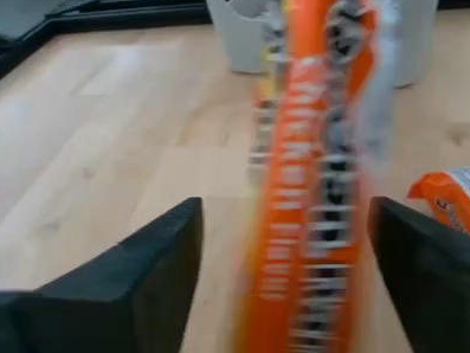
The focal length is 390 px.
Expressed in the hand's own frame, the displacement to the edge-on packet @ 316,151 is 0 in to the right, 1 in up and 1 in back.
